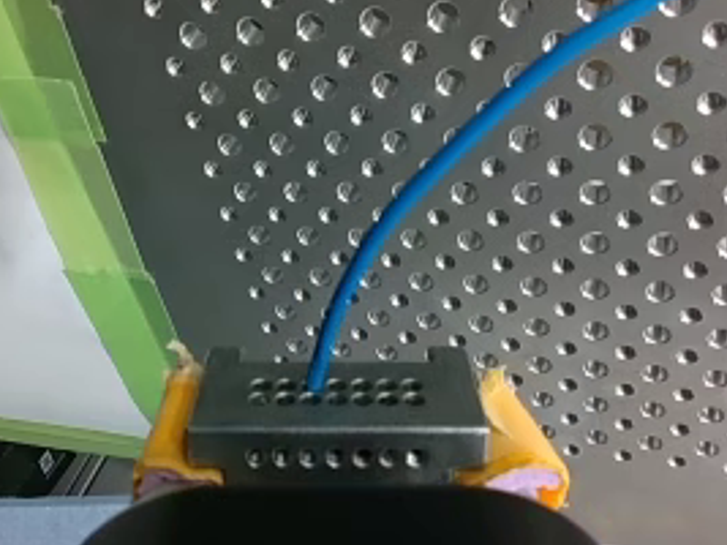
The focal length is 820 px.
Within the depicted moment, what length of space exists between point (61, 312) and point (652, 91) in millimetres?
277

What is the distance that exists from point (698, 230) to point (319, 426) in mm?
192

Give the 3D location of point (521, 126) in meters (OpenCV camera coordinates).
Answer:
(0.048, -0.044, 0.252)

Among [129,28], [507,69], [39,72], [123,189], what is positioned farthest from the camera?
[123,189]

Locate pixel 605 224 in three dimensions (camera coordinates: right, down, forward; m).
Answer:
(0.077, -0.015, 0.267)

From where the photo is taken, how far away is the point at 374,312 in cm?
32.4

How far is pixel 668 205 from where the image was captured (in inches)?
10.08

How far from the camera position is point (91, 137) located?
11.84 inches

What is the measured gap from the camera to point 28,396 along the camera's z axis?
44.6cm

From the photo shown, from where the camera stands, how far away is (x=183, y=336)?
0.369m

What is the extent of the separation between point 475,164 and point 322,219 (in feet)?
0.204

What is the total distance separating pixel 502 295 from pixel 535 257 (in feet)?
0.074

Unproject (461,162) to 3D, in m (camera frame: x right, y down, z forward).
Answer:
(0.031, -0.035, 0.265)

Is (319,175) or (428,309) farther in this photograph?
(428,309)

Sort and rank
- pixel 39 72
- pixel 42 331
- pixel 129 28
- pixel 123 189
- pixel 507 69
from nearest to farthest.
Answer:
pixel 507 69 → pixel 129 28 → pixel 39 72 → pixel 123 189 → pixel 42 331

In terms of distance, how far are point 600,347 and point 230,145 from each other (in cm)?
15.2

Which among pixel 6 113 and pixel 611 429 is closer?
pixel 6 113

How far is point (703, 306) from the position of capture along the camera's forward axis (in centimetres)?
27.8

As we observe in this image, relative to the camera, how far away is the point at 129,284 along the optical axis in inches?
13.91

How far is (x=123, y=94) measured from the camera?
283mm

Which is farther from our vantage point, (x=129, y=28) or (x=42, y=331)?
(x=42, y=331)

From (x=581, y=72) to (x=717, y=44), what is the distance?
3.5 cm

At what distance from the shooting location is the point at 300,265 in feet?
1.036
